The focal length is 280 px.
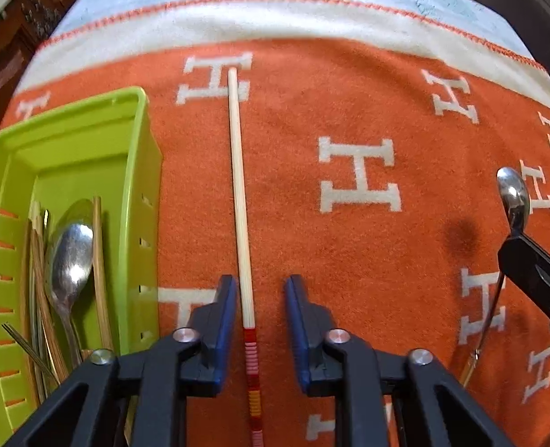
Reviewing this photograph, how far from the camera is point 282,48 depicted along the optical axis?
0.16 m

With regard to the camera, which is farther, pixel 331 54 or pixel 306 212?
pixel 331 54

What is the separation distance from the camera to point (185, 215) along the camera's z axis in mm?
136

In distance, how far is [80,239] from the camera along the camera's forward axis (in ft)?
0.38

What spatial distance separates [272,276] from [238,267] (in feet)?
0.06

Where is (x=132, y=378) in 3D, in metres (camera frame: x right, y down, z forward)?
(-0.041, 0.047, 0.064)

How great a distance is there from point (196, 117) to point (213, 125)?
1.2 cm

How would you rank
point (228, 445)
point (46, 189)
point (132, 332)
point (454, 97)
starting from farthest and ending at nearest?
point (454, 97), point (46, 189), point (228, 445), point (132, 332)

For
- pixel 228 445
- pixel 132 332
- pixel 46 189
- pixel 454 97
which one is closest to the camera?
pixel 132 332

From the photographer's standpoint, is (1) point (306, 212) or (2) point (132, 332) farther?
(1) point (306, 212)

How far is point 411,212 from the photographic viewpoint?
13.9 centimetres

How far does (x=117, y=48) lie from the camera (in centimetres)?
16.6

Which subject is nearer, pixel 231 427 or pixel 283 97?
pixel 231 427

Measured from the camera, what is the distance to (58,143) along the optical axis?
120 mm

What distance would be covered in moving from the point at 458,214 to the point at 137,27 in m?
0.28

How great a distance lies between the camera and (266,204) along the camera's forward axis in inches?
5.43

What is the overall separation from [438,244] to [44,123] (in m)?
0.23

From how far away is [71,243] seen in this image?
115mm

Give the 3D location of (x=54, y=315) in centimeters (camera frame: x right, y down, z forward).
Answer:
(-12.8, 5.6, 11.6)

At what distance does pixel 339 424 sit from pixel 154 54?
0.764 ft

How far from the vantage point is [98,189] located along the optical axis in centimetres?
13.6

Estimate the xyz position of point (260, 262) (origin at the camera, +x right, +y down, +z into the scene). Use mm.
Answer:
(-7, 19, 131)

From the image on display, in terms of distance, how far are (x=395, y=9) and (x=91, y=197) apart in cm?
30.4
